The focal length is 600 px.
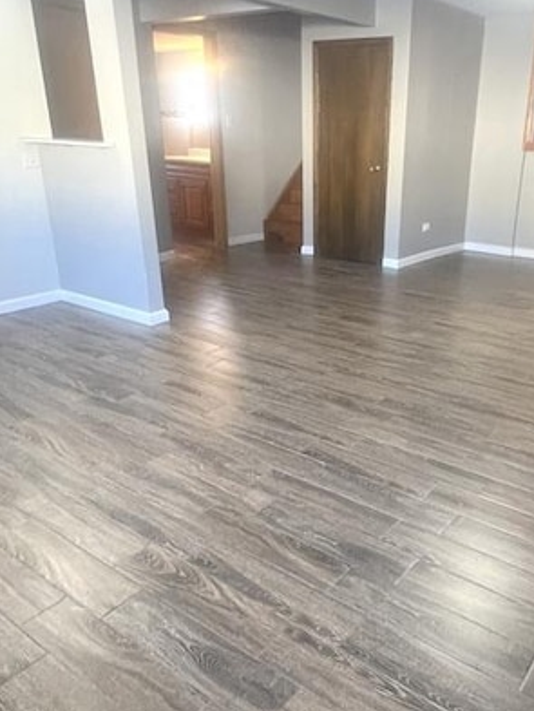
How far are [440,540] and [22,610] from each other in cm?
137

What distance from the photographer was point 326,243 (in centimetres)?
662

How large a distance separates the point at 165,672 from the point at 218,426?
143 cm

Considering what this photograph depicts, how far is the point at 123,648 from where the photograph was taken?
171 cm

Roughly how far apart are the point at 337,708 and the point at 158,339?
119 inches

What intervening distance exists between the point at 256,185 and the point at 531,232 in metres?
3.20

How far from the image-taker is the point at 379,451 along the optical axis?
269cm

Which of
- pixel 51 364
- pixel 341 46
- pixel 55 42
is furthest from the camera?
pixel 341 46

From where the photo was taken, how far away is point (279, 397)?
3267 mm

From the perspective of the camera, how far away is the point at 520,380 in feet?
11.2

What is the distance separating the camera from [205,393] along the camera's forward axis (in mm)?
3332

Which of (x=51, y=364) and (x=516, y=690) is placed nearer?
(x=516, y=690)

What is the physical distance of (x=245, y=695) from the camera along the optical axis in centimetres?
153

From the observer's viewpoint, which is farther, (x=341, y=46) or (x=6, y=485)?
(x=341, y=46)

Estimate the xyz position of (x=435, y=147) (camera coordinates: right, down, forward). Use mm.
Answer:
(1740, -2079, 6041)

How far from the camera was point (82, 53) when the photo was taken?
502 cm

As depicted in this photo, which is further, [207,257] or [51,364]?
[207,257]

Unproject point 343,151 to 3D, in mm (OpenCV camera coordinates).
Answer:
(822, -2039, 6174)

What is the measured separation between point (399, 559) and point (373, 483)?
477 mm

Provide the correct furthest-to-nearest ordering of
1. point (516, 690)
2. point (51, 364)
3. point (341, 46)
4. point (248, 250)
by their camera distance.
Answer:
point (248, 250) → point (341, 46) → point (51, 364) → point (516, 690)

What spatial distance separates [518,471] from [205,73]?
5.51 meters

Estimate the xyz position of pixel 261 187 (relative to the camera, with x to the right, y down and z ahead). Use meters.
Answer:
(0.01, -1.97, 7.39)

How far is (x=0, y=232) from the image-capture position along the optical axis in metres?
4.68
